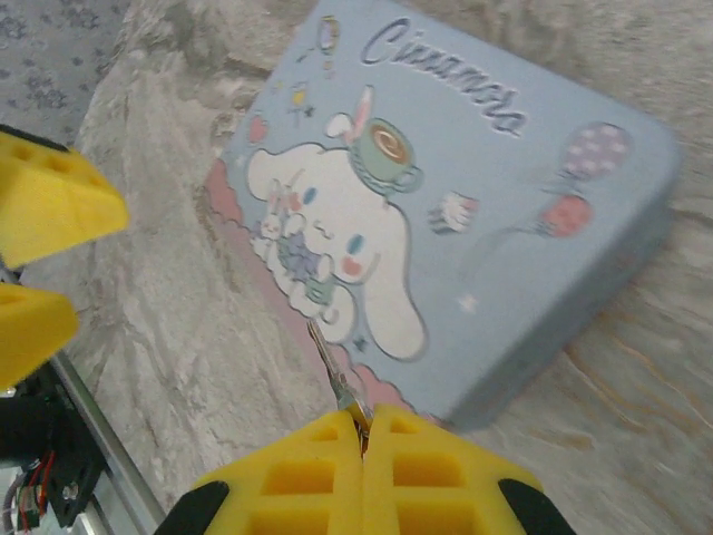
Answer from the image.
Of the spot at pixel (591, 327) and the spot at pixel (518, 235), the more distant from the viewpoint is the spot at pixel (591, 327).
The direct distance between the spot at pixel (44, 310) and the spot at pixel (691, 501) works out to 0.218 m.
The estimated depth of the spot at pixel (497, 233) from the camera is 0.132 m.
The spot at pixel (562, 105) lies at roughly 0.128 m from the camera.
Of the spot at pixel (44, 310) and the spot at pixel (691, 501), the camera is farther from the spot at pixel (691, 501).
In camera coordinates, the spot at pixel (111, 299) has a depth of 0.418 m.
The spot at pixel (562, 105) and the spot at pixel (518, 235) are 0.041 m apart.
